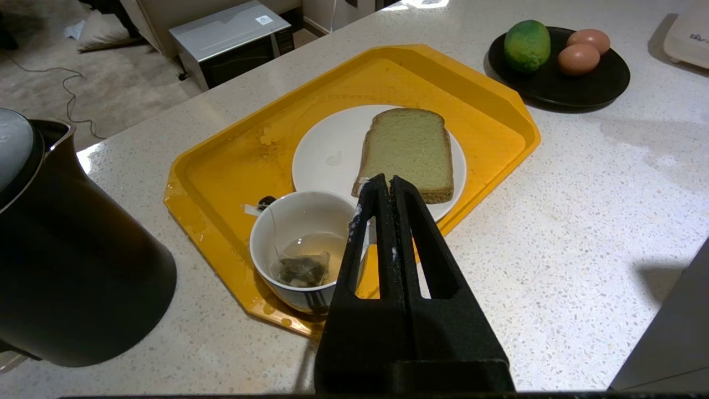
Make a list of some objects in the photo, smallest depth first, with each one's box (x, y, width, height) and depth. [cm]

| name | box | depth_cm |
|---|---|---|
| black kettle | [0, 109, 176, 257] | 25.9 |
| white cup | [249, 191, 107, 123] | 30.9 |
| tea bag | [278, 251, 53, 37] | 31.5 |
| bread slice | [352, 108, 102, 96] | 43.2 |
| white plate | [292, 105, 175, 116] | 43.6 |
| yellow tray | [165, 45, 375, 292] | 44.9 |
| green mango | [504, 20, 47, 53] | 49.9 |
| brown egg | [558, 44, 42, 32] | 51.2 |
| black plate | [489, 27, 141, 82] | 51.9 |
| brown egg | [567, 29, 43, 26] | 53.1 |
| silver microwave oven | [169, 1, 125, 90] | 158.0 |
| beige pillow | [78, 10, 59, 42] | 188.1 |

